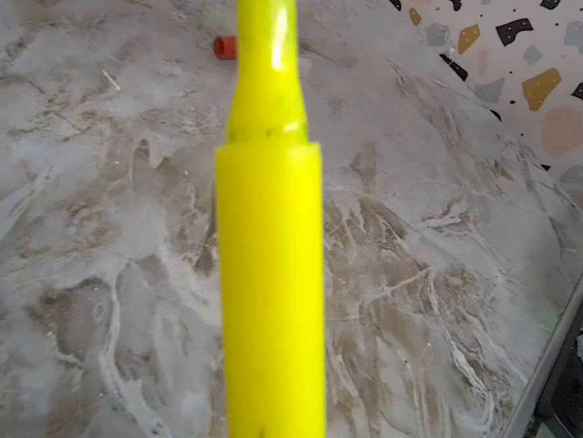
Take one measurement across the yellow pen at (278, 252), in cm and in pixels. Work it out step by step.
Actual size ≈ 1.3 cm
Edge pixels: (219, 254), (322, 252)
Apparent size = √((322 − 219)² + (254 − 252)²) = 103 px
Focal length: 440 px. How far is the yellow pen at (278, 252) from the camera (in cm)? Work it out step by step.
Distance from the camera = focal length × actual size ÷ apparent size = 440 × 1.3 ÷ 103 = 5.6 cm
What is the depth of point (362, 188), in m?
0.350
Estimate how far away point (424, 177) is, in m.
0.407
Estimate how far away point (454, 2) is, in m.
0.654
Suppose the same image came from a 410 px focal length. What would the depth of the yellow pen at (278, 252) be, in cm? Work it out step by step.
Distance from the camera = focal length × actual size ÷ apparent size = 410 × 1.3 ÷ 103 = 5.2 cm
